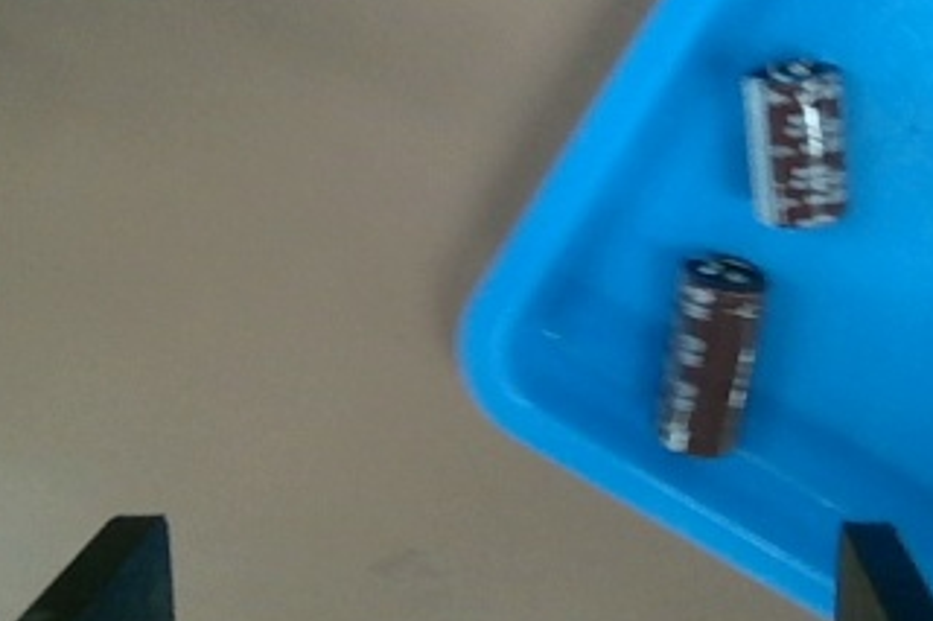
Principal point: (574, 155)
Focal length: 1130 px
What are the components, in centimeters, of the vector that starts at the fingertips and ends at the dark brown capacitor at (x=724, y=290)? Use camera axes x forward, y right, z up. [18.9, 5.7, 2.0]
